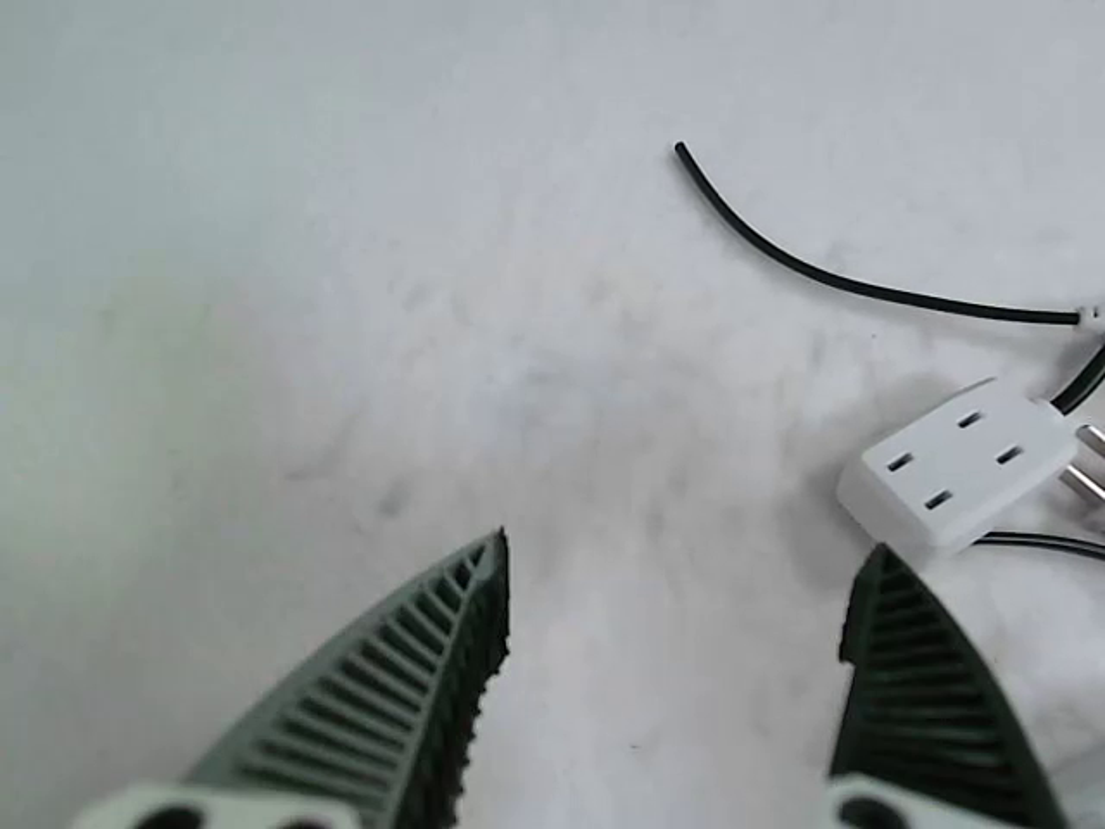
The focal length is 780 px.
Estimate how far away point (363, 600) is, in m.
0.179
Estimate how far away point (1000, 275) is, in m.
0.196
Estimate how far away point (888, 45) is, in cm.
21.6
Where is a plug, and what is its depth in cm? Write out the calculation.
Position in the image: (938, 484)
Endpoints: (869, 531), (1049, 406)
Apparent span = sqrt((1049 - 869)**2 + (531 - 406)**2) = 219 px
Actual span ~ 4.8 cm
Distance = focal length * actual span / apparent span = 780 * 4.8 / 219 = 17.1 cm
